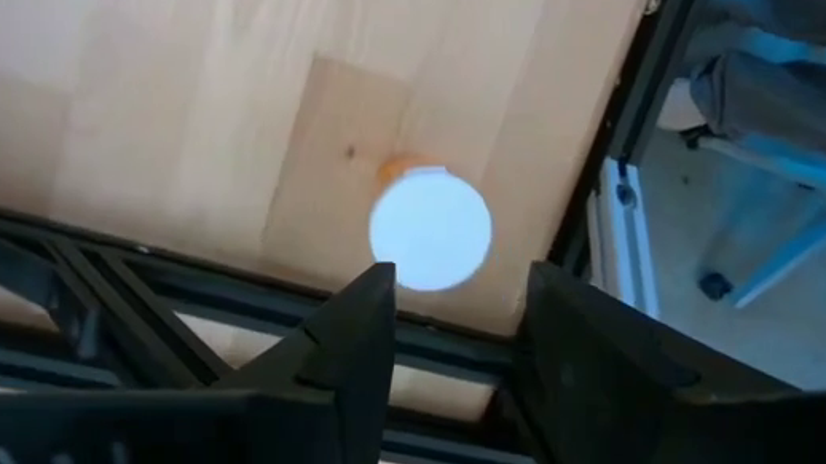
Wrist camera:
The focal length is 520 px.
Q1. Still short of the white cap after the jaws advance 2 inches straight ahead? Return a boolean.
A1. true

